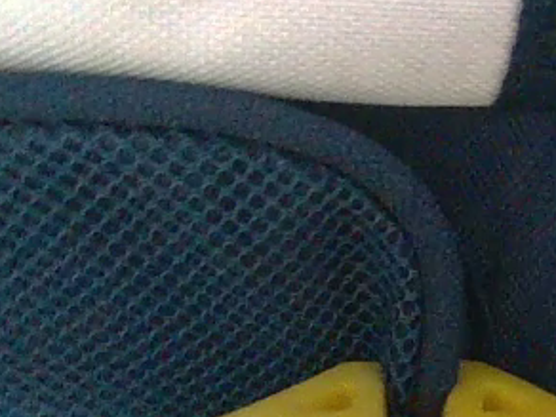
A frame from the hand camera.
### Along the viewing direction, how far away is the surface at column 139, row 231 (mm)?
93 millimetres

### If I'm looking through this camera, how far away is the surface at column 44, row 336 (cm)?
10.1 centimetres

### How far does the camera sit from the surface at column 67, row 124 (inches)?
3.4 inches

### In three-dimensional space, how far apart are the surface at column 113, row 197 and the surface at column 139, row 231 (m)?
0.006 metres

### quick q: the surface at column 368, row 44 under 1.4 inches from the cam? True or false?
False

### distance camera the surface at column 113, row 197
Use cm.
9.0 centimetres

